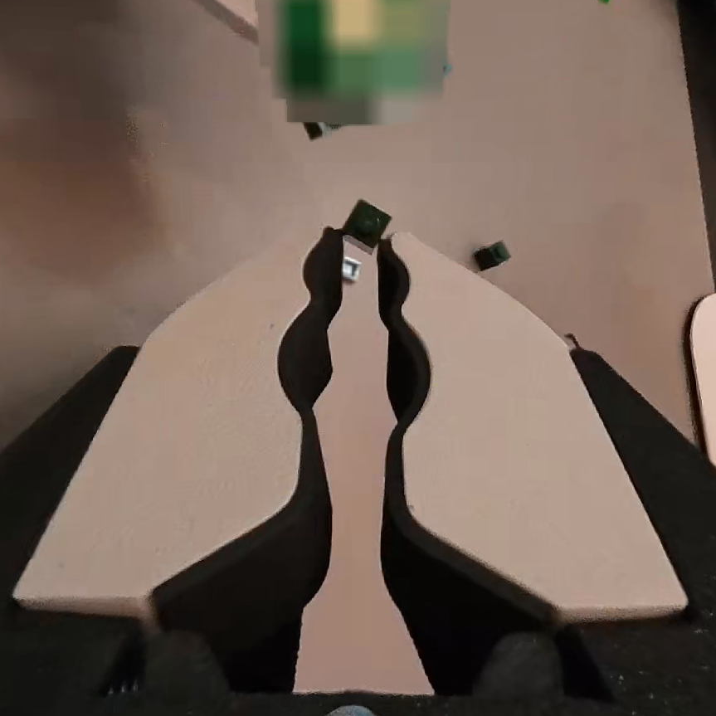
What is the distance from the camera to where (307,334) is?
0.326 ft

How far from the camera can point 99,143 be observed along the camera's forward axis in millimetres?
192

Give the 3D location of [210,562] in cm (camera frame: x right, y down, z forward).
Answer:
(-1.5, 1.9, 6.9)

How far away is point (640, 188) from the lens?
31.7 centimetres

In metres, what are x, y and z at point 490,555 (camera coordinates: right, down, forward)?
(0.013, 0.019, 0.070)

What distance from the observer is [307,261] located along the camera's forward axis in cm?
11.2

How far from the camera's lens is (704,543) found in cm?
7.1

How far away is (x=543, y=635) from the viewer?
65 millimetres

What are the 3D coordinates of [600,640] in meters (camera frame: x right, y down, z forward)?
(0.022, 0.025, 0.064)

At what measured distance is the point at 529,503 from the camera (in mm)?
75

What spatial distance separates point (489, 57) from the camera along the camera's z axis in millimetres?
276

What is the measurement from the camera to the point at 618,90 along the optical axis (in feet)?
1.044
